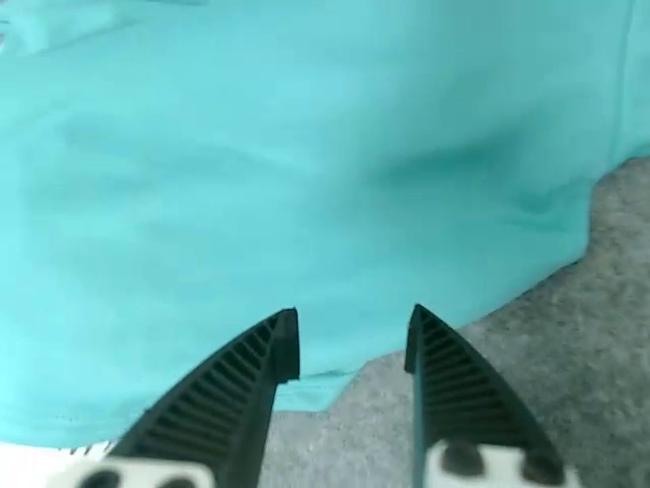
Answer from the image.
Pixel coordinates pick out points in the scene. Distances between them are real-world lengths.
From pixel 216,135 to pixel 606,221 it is 190 millimetres.
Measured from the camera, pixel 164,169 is 237 millimetres away.
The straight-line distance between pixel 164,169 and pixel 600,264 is 216 millimetres.
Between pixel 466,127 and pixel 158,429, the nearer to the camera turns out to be pixel 158,429.
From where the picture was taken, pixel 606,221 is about 211 millimetres away.
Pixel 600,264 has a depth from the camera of 211 millimetres.
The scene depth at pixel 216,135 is 232 millimetres.
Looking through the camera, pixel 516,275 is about 212 millimetres away.
